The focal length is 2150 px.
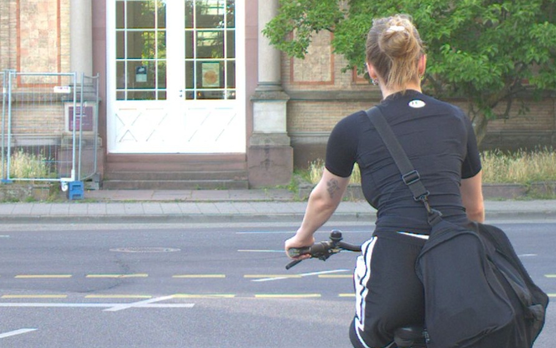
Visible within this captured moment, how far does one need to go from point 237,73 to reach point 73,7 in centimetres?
338

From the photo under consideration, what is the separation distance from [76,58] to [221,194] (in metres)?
4.78

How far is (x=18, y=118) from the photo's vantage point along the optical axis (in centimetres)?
4062

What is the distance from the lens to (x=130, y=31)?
41.1 m

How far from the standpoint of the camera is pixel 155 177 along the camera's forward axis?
1583 inches

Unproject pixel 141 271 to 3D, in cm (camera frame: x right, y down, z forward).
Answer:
(-132, 93, 2073)

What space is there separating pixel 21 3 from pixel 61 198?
564cm

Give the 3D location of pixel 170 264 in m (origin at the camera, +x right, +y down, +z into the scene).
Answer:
(-1.08, 0.91, 21.55)

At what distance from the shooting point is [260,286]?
19.3 m

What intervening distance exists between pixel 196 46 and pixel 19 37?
3390 mm

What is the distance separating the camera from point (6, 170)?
36.8 metres

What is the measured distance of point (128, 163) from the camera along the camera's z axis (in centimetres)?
4050

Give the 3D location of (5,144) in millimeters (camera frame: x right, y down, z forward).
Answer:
(-5153, -557, 40533)

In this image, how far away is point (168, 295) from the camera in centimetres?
1837

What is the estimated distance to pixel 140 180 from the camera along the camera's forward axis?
4004cm

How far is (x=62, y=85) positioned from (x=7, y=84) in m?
1.04

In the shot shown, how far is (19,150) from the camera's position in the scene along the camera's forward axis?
40.4m
